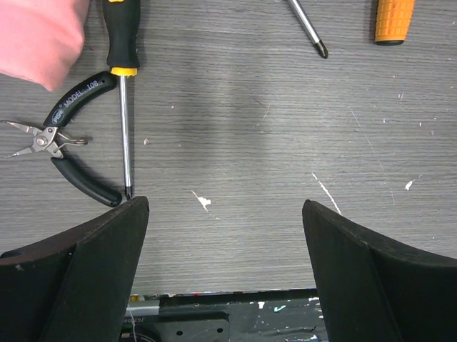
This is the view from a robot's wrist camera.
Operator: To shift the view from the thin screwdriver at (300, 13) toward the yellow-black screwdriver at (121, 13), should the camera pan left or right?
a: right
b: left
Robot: b
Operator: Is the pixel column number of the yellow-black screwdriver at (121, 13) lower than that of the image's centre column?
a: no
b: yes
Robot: b
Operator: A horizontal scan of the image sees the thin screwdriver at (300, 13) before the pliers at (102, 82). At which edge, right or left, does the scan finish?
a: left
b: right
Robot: a
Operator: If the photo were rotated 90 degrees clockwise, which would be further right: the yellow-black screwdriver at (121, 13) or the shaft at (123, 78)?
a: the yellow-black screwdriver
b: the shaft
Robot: a
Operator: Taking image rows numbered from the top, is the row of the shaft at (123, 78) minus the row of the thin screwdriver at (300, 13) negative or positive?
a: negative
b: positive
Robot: b
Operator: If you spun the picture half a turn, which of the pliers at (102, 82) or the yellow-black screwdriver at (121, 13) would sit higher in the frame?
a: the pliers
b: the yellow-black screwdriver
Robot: a
